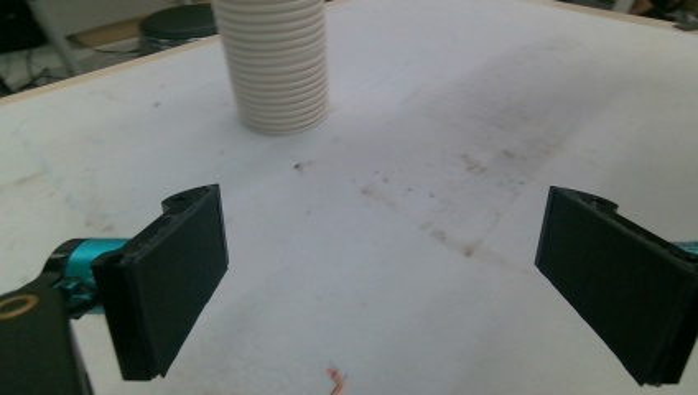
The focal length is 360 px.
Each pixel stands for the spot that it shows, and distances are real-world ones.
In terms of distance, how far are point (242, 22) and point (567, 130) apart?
244 mm

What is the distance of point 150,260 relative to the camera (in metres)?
0.066

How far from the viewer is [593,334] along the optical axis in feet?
0.483

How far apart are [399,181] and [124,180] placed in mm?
171

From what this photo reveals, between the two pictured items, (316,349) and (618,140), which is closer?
(316,349)

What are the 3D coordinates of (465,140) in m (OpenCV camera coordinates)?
(0.085, -0.040, 0.258)

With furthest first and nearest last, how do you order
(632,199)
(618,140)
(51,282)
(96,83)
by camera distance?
(96,83)
(618,140)
(632,199)
(51,282)

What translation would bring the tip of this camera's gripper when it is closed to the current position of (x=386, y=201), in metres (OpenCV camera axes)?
(0.012, -0.004, 0.095)

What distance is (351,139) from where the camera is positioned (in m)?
0.258

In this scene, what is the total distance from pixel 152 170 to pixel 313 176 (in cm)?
10.4

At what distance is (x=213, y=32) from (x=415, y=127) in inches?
39.19

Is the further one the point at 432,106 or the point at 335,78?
the point at 335,78

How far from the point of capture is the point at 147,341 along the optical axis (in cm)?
6.4

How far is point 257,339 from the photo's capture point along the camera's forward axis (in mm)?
144

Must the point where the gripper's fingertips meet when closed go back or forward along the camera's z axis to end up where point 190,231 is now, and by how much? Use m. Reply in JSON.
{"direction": "back", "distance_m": 0.033}

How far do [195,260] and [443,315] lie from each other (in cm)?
11.1

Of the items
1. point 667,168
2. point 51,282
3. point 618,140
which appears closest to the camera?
point 51,282

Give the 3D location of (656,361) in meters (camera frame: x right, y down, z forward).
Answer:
(0.056, 0.030, 0.065)

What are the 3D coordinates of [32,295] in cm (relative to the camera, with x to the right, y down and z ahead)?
(-5.6, 1.8, 6.3)

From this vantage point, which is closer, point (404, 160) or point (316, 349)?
point (316, 349)

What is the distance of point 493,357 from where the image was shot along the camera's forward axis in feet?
0.458

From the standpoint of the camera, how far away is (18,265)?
17.1 cm

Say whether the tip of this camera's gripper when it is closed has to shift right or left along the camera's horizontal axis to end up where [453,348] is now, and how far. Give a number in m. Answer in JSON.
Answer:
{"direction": "right", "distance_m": 0.032}

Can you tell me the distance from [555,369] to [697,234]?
129 mm

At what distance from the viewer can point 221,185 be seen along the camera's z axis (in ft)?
0.714

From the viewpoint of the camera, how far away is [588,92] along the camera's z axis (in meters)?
0.318

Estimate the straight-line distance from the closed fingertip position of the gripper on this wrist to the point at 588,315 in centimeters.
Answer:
5.8
